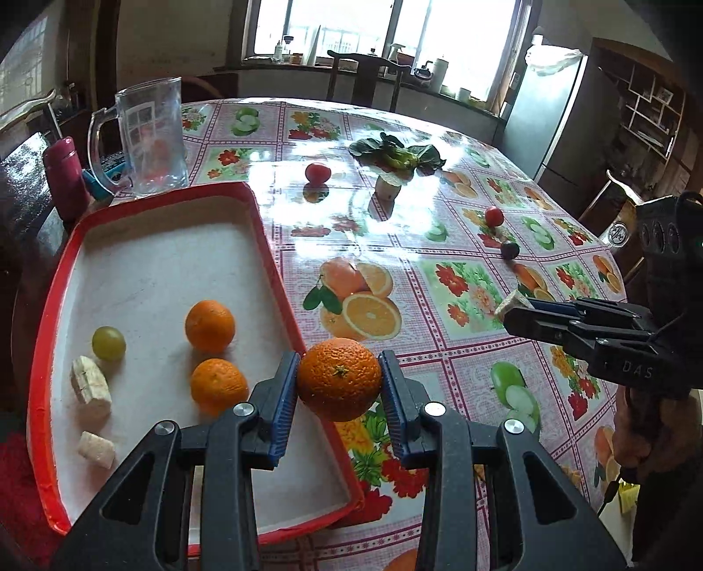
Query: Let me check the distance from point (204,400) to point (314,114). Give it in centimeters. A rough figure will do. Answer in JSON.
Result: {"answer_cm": 51}
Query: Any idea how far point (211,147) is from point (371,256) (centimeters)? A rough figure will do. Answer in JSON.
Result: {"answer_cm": 32}
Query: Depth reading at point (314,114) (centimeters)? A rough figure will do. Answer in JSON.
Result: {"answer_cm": 44}
